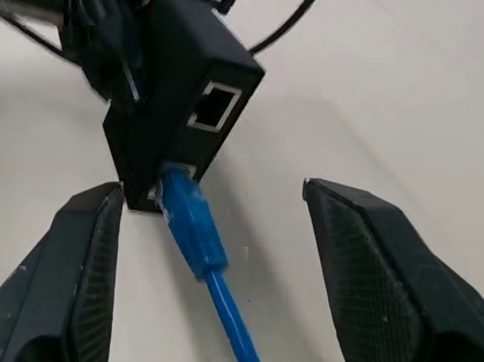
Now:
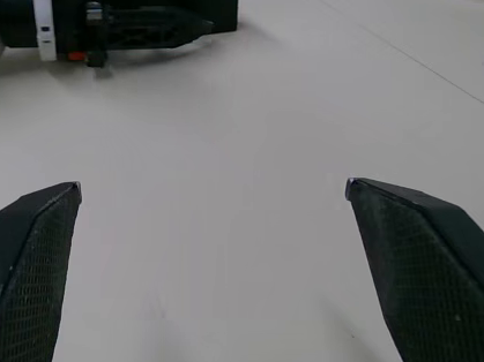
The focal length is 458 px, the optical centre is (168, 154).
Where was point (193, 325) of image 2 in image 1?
[292, 345]
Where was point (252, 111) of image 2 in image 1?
[368, 157]
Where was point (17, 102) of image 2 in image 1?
hidden
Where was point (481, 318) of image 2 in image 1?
on the gripper
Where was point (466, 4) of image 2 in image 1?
out of view
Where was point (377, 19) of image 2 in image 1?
out of view
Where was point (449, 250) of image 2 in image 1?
on the gripper
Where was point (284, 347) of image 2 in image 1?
out of view
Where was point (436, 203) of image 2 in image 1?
on the gripper
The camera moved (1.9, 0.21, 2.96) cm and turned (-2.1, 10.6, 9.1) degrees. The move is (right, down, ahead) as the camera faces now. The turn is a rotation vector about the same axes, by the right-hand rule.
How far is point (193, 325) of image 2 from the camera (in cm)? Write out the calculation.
In image 1: (292, 345)
Lens distortion: small
With the camera's turn undone = (292, 345) rotated by (2.1, -10.6, -9.1) degrees = (229, 305)
Disparity in x = 229 − 193 = 36 px
Pixels from centre = 229 − 168 = 61 px
Depth = (focal length × move right − pixels from centre × move ahead) / disparity = (458 × 1.9 − 61 × 2.96) / 36 = (870.2 − 180.56) / 36 = 689.64 / 36 = 19.2 cm
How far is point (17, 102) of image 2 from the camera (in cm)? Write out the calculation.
In image 1: hidden, so can't triangulate
Estimated depth ≈ 29.0 cm
